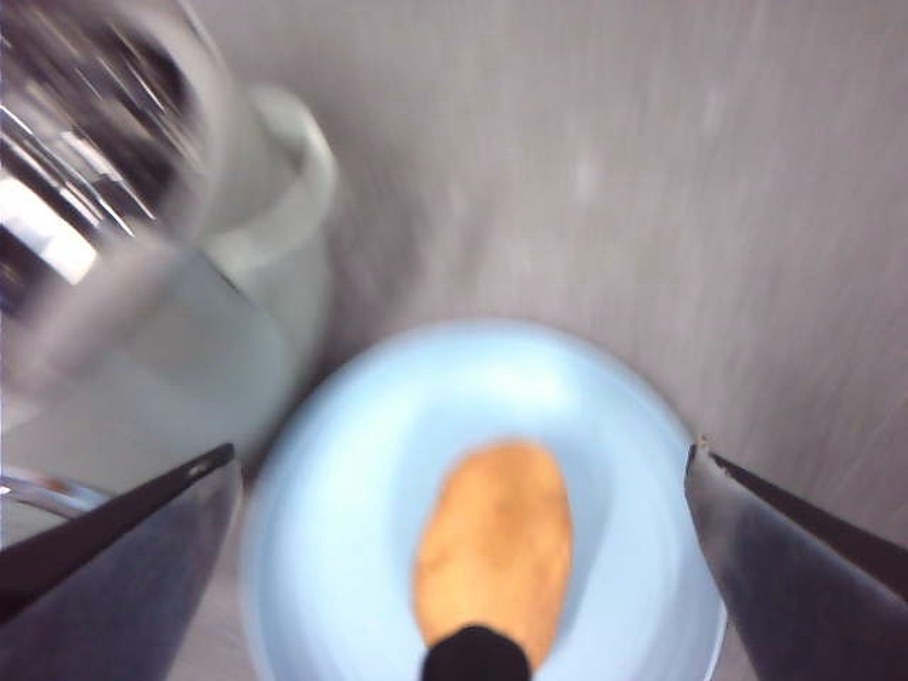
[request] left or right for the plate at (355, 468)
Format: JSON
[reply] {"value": "left"}
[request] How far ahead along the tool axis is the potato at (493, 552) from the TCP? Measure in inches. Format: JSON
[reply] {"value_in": 2.9}
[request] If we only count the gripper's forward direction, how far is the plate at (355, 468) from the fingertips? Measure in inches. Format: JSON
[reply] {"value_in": 5.9}
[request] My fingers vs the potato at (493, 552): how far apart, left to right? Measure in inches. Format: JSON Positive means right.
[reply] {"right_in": 0.4}
